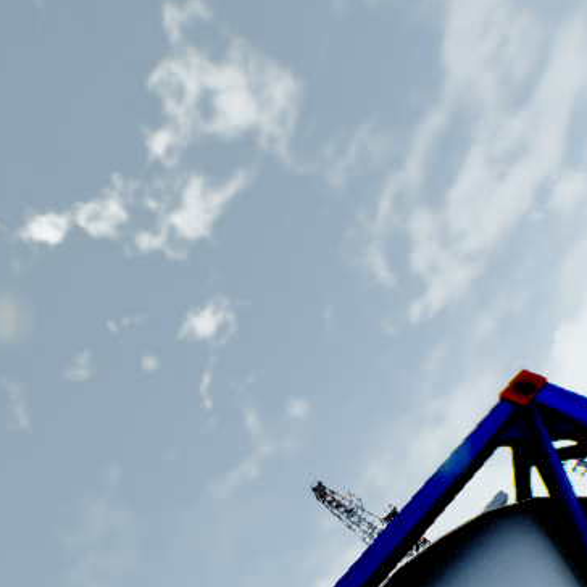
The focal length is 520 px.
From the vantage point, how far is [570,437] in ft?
8.88

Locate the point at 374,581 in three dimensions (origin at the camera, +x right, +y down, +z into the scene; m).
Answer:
(0.38, 1.36, 2.29)

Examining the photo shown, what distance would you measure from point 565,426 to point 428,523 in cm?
83

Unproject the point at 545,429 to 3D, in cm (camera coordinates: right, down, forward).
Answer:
(121, 70, 266)

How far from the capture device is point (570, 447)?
289 centimetres

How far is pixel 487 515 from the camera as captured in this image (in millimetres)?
2611

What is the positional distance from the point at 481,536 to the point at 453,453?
0.40 meters

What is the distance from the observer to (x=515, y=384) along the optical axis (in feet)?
9.46

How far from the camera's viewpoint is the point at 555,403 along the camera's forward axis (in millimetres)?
2761

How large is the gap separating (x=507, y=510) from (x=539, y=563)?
0.34 metres

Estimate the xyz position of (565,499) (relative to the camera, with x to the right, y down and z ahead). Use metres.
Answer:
(1.19, 0.95, 2.40)

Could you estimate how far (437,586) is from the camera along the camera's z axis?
2.31 m

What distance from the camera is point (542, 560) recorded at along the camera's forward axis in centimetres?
231

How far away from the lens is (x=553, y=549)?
7.70 feet

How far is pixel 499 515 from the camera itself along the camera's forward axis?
8.50 ft

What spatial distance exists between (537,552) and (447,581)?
412 mm
